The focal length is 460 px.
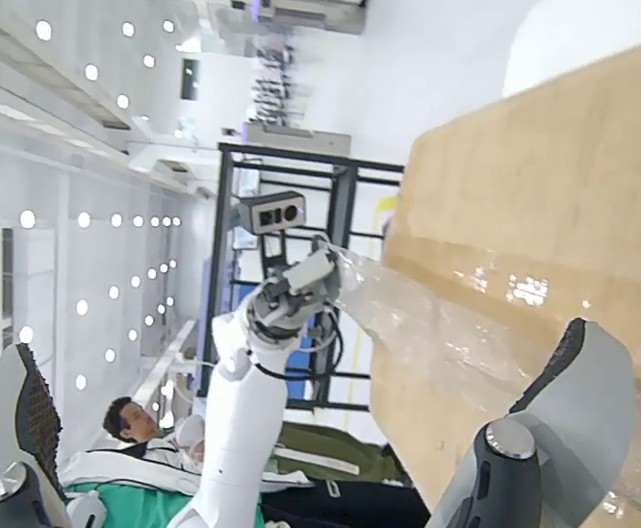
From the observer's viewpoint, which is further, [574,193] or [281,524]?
[281,524]

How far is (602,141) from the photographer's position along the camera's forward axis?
6.72 inches

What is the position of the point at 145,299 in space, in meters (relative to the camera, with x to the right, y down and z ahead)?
(-2.489, 0.501, 6.311)

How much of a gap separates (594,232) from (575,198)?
0.02m

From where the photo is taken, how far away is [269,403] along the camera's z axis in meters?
0.59

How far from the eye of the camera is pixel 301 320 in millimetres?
473

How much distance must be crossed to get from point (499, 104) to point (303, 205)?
28.2 cm

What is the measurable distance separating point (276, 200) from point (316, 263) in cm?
10.6

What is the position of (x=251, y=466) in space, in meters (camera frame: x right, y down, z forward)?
(-0.098, 0.275, 0.601)

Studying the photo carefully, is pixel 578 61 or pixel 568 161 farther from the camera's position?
pixel 578 61

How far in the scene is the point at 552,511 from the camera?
75 mm

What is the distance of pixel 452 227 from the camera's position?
0.29 m

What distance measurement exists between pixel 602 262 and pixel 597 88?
6.6 cm

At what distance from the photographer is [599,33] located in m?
0.41

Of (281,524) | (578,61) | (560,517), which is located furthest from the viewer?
(281,524)

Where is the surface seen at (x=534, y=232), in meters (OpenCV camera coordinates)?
(0.093, -0.014, 0.207)

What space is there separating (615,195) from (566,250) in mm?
29

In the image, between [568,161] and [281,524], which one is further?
[281,524]

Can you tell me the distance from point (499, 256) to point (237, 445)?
476 mm

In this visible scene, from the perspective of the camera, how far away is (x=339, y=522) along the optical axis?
35.09 inches

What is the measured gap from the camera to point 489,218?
248 mm

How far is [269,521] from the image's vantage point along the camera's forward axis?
87.0 centimetres

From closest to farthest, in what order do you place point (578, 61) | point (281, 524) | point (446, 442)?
point (446, 442) → point (578, 61) → point (281, 524)
